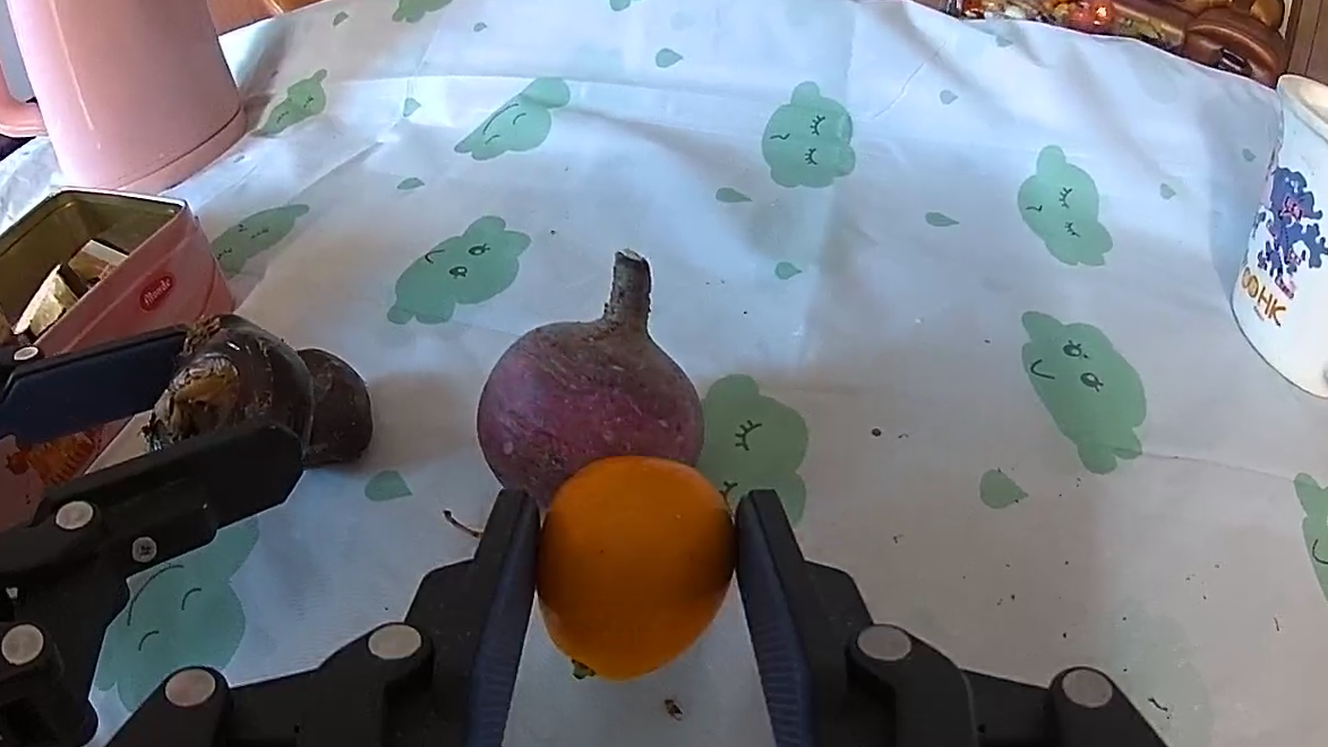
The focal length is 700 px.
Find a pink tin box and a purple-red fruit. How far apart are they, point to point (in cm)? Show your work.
Pink tin box: at (168, 278), depth ~ 21.2 cm
Purple-red fruit: at (570, 396), depth ~ 14.2 cm
Gap across the image ~ 16.0 cm
Depth gap = 21.2 - 14.2 = 7.0 cm
Distance = sqrt(gap across the image**2 + depth gap**2) = sqrt(16.0**2 + 7.0**2) = 17.5 cm
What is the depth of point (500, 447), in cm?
14.7
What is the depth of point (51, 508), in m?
0.079
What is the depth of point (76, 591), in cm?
7.2
